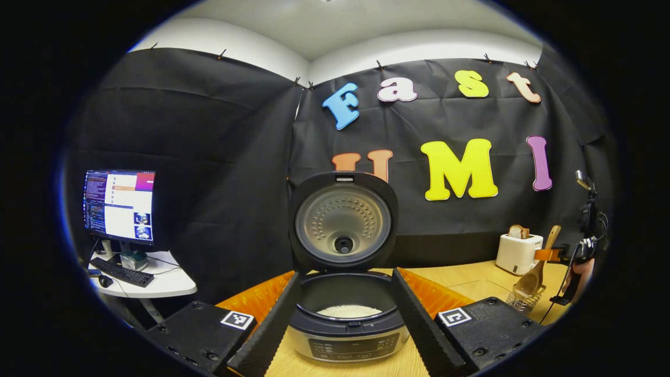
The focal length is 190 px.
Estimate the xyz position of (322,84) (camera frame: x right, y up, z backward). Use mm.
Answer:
(-97, 819, -1095)

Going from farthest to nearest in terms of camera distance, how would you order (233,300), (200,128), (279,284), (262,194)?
(262,194), (200,128), (279,284), (233,300)

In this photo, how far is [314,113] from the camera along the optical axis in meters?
1.078

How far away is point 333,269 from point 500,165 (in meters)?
0.792

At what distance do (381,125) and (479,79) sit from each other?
65.9cm

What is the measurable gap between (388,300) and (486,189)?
638 millimetres

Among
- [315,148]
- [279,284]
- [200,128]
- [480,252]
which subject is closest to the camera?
[279,284]

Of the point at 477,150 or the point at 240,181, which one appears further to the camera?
the point at 240,181

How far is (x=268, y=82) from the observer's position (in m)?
0.921

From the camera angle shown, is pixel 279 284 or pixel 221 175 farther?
pixel 221 175

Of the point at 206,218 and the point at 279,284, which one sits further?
the point at 206,218

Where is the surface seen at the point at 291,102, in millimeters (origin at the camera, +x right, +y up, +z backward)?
(-291, 637, -1066)

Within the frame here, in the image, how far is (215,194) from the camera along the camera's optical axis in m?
0.737

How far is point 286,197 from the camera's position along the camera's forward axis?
3.339 feet

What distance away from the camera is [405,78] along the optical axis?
0.810 meters

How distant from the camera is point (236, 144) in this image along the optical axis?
0.816m

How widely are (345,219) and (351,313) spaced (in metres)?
0.251

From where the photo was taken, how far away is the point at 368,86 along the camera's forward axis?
926 mm

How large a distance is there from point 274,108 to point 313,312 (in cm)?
111.5

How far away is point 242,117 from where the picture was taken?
826 millimetres

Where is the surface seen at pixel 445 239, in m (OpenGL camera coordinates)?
(0.466, -0.240, -0.651)

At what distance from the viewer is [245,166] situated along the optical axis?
0.855 m

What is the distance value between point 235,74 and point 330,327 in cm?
123.3
